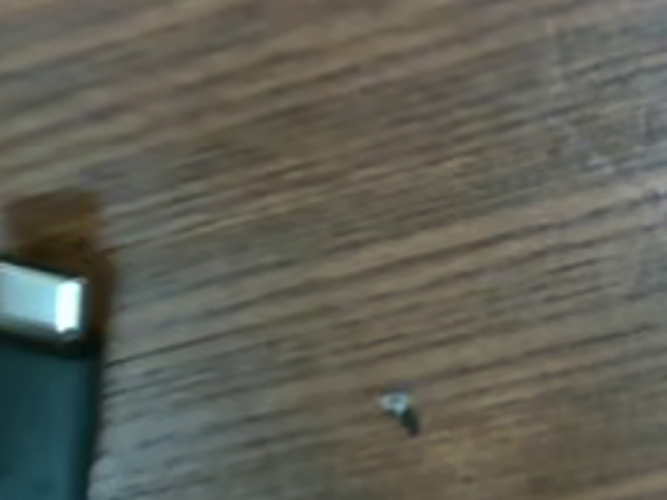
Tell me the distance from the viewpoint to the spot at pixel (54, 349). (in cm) 8.2
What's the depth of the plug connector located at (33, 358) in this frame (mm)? 82
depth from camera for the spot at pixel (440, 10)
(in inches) 3.0
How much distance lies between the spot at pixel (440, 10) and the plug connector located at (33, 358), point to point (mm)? 45
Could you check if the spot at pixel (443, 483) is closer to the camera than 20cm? Yep.
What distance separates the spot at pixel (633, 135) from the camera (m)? 0.083
